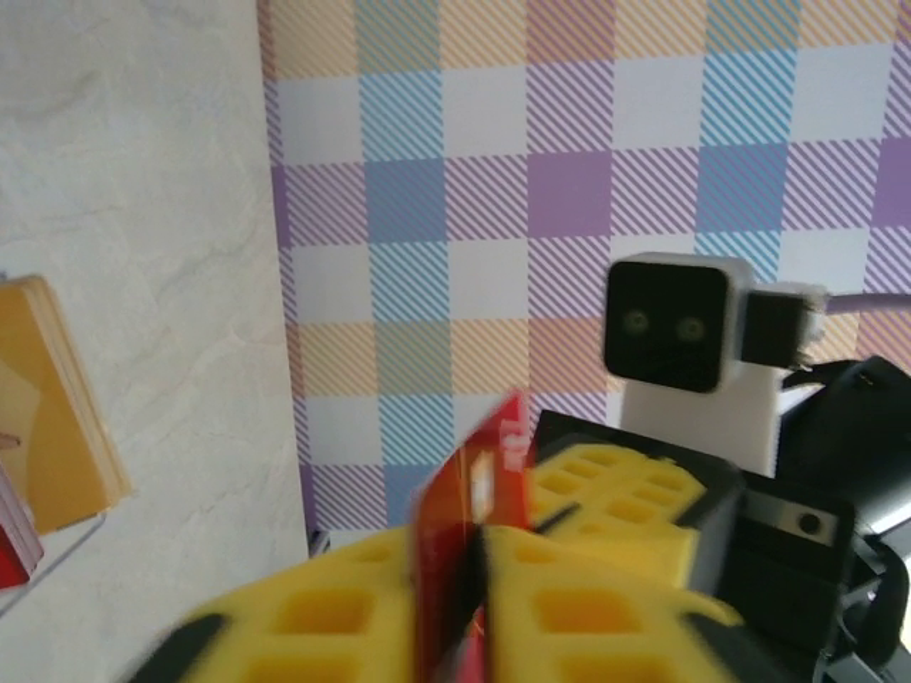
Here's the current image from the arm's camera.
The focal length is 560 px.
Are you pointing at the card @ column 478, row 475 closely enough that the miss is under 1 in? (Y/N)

Y

